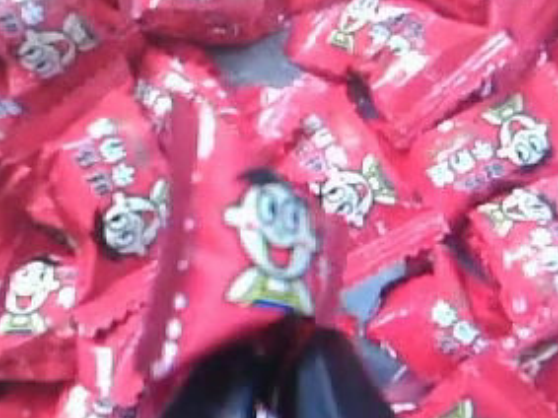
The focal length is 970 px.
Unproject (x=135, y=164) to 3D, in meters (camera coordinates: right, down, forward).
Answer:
(-0.026, -0.008, 0.174)

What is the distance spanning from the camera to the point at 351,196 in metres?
0.189

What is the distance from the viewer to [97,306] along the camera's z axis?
0.175m

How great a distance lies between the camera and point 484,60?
18.8 centimetres

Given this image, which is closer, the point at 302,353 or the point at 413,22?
the point at 302,353

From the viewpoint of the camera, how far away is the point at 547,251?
18.3cm

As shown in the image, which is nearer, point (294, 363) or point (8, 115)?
point (294, 363)

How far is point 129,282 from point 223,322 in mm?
80

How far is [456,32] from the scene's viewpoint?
7.34 inches

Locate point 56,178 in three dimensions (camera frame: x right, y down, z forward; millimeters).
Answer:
(-40, -6, 175)

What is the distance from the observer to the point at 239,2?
0.191 m

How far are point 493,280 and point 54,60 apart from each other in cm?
9.3

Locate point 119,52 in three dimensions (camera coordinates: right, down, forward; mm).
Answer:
(-31, -30, 184)

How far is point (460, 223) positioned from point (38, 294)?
82 mm

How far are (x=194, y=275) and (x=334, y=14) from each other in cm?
10.6

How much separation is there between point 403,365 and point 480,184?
0.128 feet

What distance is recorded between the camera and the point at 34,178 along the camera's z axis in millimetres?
184

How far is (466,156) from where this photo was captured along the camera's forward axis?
191mm

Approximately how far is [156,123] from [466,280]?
6.8cm

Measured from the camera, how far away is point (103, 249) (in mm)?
174
